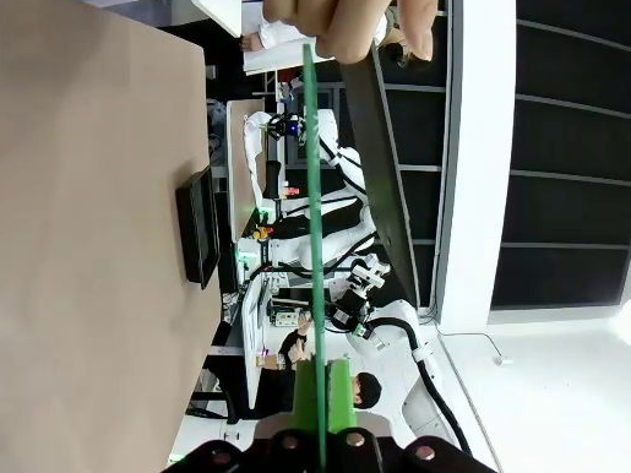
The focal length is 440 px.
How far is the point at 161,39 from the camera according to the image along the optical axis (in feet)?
1.844

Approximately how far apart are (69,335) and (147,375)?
0.666 ft

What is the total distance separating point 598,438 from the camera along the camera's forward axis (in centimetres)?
321.8

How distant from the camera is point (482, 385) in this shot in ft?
13.827

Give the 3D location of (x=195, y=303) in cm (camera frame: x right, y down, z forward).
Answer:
(-21.6, 11.8, 77.2)

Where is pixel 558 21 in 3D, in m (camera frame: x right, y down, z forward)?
(2.680, -2.459, 4.055)

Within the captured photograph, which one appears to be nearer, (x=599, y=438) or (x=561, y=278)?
(x=599, y=438)

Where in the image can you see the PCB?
(316, 235)

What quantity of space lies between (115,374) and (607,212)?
5.973 meters

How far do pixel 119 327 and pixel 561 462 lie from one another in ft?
12.883

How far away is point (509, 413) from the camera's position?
3.743 meters

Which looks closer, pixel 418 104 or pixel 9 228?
pixel 9 228

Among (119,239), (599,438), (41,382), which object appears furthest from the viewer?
(599,438)

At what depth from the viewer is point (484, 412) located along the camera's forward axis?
380.8 cm

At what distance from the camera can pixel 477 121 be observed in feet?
14.398

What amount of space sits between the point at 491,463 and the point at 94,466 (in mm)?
3701

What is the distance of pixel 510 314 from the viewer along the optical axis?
532.0 centimetres

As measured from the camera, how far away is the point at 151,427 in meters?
0.513
